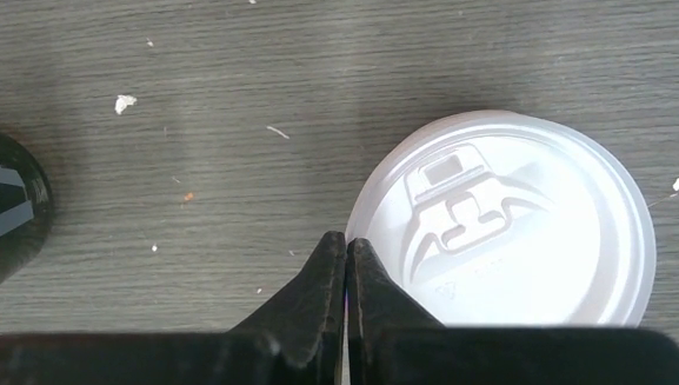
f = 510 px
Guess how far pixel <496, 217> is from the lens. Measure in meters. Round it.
In camera coordinates, pixel <496, 217> has a depth of 0.16m.
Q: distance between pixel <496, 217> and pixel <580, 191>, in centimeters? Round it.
Measured point to point, pixel <496, 217> and pixel <580, 191> are 3cm apart.
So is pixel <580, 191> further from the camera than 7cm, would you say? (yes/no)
Yes.
